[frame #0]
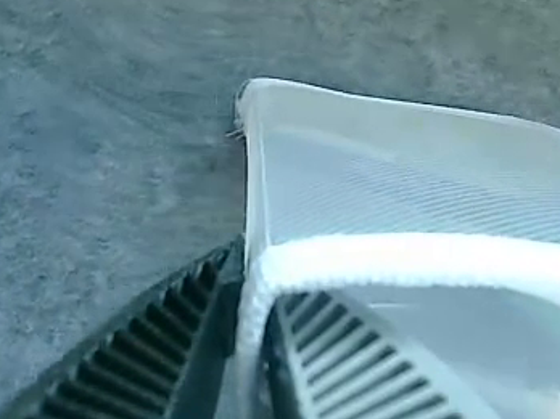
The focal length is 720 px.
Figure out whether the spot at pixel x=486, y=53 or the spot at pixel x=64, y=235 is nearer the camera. the spot at pixel x=64, y=235
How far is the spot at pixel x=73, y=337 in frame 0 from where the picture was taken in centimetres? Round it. 27 cm
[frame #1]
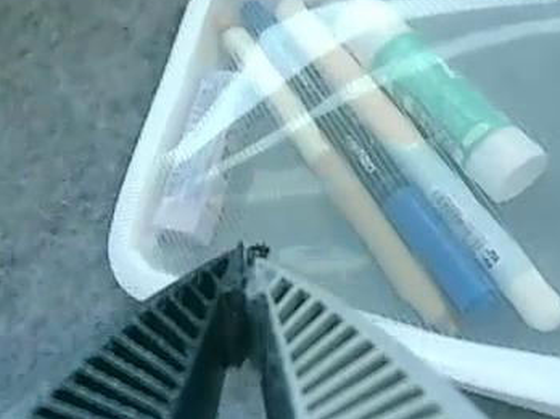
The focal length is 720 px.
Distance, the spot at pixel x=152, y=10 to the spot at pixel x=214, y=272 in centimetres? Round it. 20 cm
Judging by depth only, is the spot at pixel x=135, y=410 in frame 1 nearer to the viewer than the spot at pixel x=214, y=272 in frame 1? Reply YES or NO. YES
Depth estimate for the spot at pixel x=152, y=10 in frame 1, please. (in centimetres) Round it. 31 cm
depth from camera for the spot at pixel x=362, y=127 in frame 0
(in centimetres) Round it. 27 cm
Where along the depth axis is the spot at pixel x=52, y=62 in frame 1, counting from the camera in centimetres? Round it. 31 cm
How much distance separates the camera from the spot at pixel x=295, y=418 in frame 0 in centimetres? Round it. 10 cm
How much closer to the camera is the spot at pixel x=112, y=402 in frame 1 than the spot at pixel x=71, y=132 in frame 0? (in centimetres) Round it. 20 cm
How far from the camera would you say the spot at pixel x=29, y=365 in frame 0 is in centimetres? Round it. 27 cm
